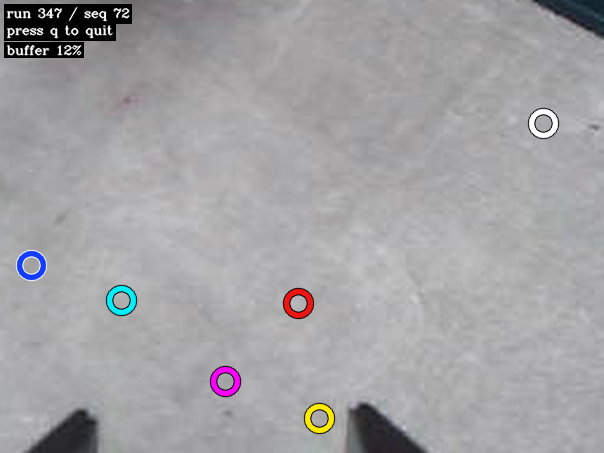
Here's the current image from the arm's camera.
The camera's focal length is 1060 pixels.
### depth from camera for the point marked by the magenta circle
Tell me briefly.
Roughly 33.1 cm from the viewpoint.

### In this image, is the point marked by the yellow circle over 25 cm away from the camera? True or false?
true

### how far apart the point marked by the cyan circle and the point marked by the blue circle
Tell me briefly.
Somewhere around 3.8 cm.

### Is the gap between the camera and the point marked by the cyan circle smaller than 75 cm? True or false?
true

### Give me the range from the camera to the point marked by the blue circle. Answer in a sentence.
Its depth is about 36.3 cm.

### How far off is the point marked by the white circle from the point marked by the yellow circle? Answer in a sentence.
The distance is about 11.6 cm.

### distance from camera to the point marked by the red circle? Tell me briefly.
33.5 cm, roughly.

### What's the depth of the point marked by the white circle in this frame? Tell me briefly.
34.0 cm or so.

